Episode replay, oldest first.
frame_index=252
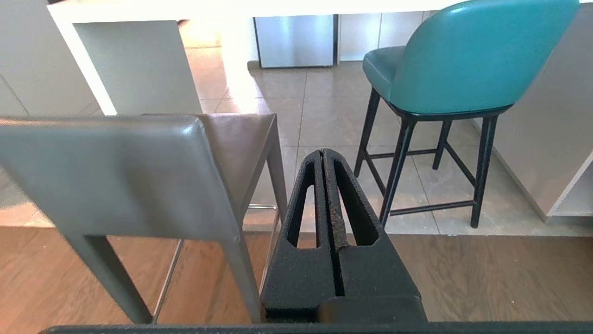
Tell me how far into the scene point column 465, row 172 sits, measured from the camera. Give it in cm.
about 118 centimetres

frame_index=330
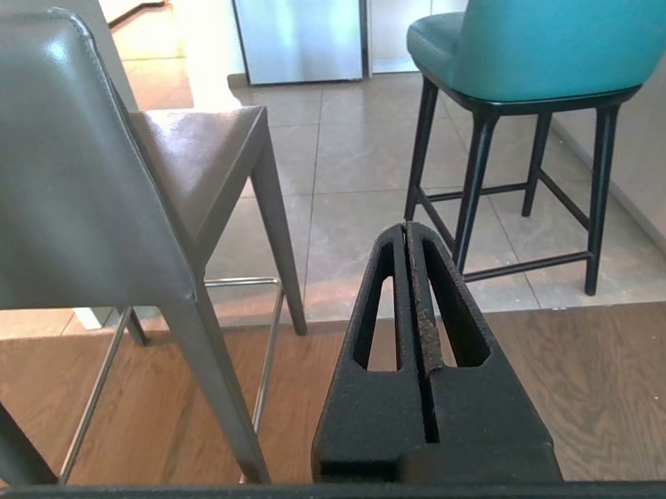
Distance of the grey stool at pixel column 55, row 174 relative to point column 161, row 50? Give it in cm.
about 324 centimetres

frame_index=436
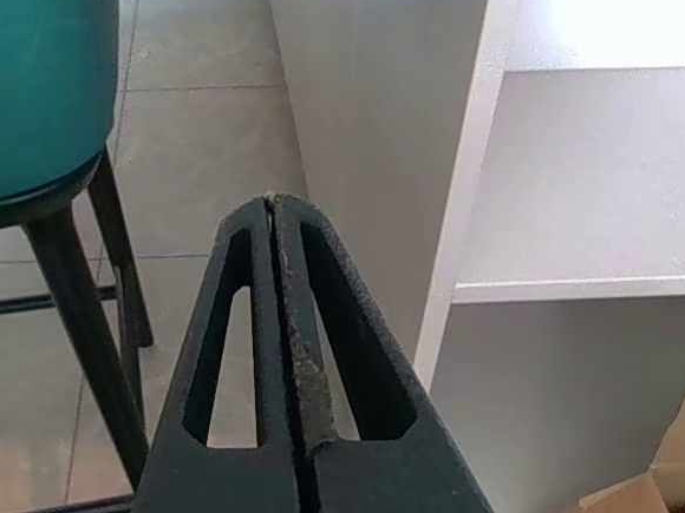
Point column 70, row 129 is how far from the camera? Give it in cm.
about 48 centimetres

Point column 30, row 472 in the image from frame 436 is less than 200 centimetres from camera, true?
yes

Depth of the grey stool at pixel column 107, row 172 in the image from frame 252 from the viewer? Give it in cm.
about 47 centimetres

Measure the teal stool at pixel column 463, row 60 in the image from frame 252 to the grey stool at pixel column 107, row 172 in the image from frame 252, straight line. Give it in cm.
about 79 centimetres

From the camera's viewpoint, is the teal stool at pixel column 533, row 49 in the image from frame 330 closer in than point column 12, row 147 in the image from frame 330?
no

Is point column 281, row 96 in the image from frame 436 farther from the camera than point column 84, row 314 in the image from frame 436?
yes

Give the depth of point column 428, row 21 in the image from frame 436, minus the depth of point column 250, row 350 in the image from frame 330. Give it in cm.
-54 centimetres

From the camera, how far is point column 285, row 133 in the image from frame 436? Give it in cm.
about 162 centimetres

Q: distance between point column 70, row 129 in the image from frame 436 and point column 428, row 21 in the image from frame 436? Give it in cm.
about 26 centimetres

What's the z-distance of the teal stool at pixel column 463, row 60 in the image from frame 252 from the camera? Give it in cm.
about 71 centimetres

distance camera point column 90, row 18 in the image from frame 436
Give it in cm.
about 45 centimetres

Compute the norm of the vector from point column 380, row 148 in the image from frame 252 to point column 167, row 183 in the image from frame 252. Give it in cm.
about 137 centimetres

